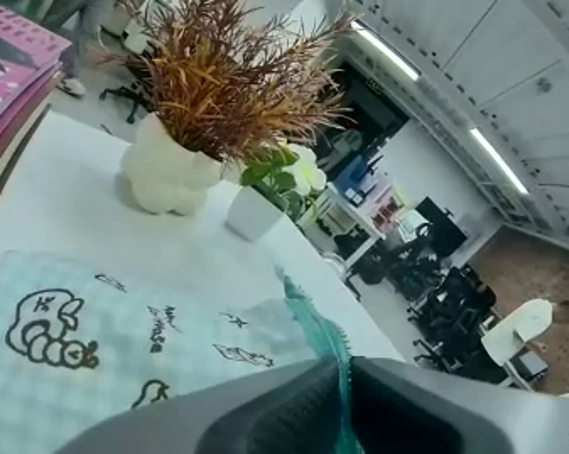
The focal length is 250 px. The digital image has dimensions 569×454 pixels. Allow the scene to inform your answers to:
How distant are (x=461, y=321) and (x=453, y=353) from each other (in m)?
0.408

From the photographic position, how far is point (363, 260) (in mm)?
2145

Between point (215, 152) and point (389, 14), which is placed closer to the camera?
point (215, 152)

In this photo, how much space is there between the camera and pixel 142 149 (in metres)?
0.244

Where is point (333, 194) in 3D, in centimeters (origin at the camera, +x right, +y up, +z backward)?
(33.6, 22.7, -174.3)

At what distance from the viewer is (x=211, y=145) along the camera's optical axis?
254 millimetres

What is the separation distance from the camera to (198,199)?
0.301 metres

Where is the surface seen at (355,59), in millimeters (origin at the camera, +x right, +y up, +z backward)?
(1147, 3010, -3964)

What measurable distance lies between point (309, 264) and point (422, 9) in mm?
3223

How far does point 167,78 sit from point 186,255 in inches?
6.31

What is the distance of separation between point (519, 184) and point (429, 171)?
5.319 ft

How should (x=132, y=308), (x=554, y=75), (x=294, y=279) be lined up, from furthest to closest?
(x=554, y=75) → (x=294, y=279) → (x=132, y=308)

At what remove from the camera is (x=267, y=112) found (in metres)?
0.198

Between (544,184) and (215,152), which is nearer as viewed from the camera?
(215,152)

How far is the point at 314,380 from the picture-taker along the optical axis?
0.267ft

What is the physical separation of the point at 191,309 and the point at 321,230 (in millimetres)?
3339

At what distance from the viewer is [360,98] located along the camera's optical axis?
4.154m

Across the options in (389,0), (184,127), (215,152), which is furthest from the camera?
(389,0)

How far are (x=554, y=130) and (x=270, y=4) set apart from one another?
3457mm

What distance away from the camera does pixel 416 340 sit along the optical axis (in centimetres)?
261.9

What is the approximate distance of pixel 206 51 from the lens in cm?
17.7

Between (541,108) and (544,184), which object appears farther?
(544,184)

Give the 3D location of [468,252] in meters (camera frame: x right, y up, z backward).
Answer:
(3.316, -0.455, -3.841)
